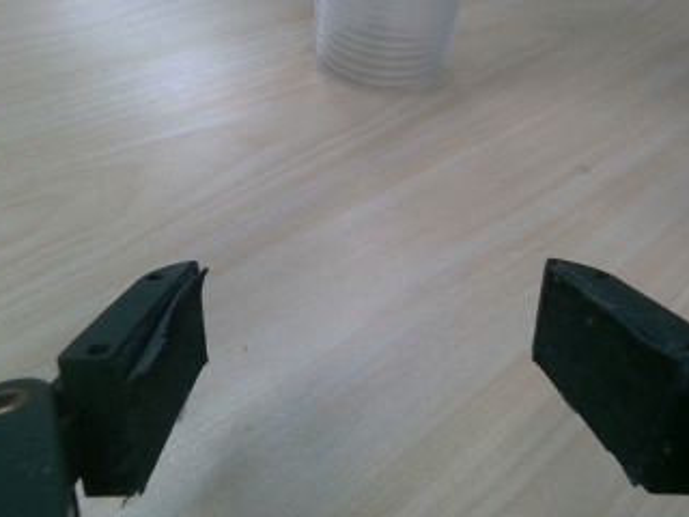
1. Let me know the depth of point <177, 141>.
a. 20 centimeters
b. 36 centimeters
a.
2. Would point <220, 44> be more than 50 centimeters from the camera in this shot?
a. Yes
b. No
b.
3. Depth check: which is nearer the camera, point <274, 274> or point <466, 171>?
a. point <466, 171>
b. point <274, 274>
b.
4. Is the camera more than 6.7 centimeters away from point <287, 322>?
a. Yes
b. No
a.
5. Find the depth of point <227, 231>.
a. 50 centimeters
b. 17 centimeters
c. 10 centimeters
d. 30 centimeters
b.
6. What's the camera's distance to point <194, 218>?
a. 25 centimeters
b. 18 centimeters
b.
